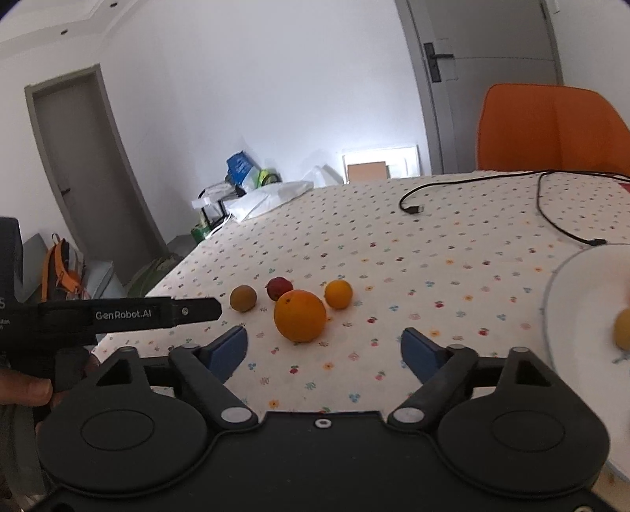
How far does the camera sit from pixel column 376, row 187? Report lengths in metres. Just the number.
0.49
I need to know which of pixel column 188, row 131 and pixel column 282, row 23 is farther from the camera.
pixel column 188, row 131
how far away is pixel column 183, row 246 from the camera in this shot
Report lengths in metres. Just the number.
2.47
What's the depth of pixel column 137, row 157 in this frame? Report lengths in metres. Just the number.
2.22
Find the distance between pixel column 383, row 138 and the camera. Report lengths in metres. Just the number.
1.60
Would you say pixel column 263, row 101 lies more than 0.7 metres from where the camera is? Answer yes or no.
yes
